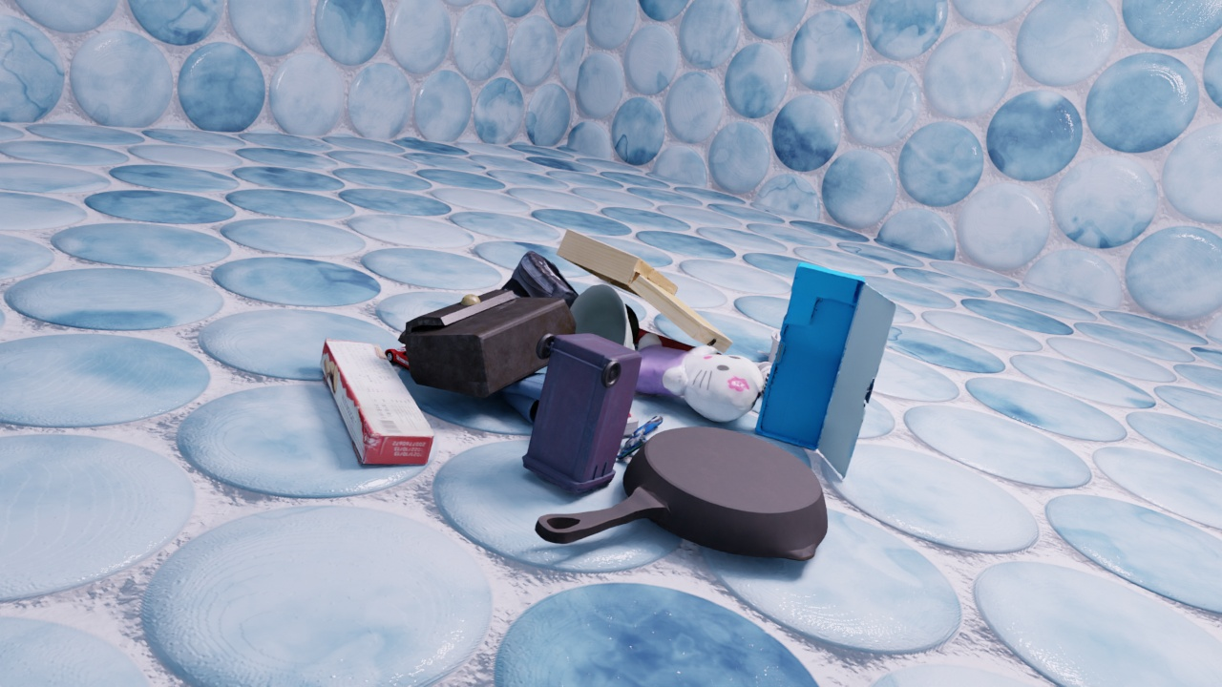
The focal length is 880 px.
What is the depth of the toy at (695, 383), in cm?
124.3
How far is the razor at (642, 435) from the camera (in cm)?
110.7
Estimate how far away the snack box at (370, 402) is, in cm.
104.7
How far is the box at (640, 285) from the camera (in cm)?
136.4
